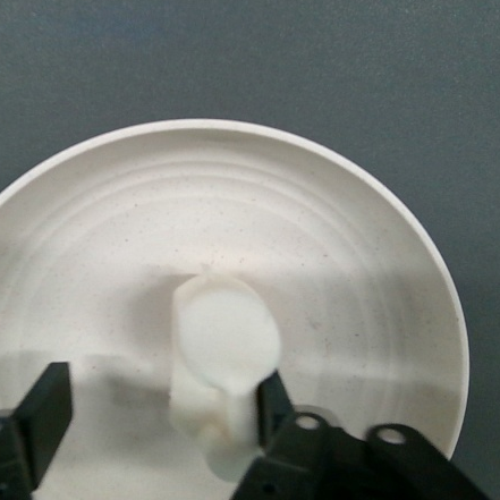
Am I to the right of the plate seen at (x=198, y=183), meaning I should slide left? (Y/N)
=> N.
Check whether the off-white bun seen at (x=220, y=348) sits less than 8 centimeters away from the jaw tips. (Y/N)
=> Y.
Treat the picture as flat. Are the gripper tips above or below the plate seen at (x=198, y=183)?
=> Below.
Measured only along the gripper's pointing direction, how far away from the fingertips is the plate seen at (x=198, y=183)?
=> 7 millimeters.
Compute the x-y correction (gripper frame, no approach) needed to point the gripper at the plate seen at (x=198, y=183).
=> 13 millimeters right / 80 millimeters up.
